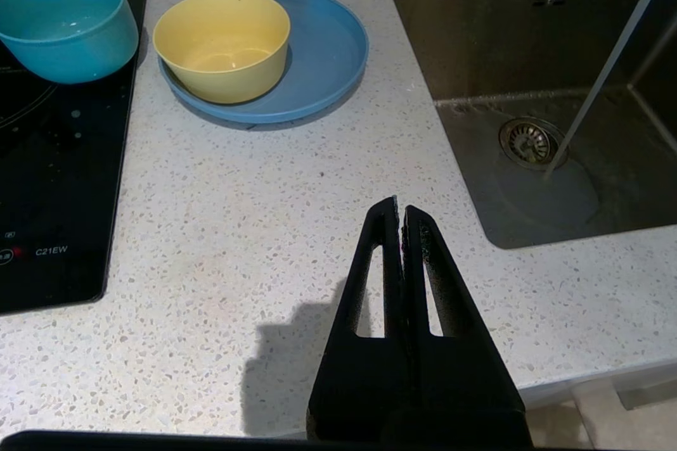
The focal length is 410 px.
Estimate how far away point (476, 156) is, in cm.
63.4
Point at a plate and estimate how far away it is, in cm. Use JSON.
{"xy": [328, 44], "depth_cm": 41.4}
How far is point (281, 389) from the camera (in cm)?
25.6
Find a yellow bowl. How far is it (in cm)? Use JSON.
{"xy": [218, 35], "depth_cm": 39.8}
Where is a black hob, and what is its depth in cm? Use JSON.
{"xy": [38, 130], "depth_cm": 34.9}
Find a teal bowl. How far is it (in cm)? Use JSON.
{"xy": [68, 37], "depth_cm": 32.8}
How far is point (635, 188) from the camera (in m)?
0.615
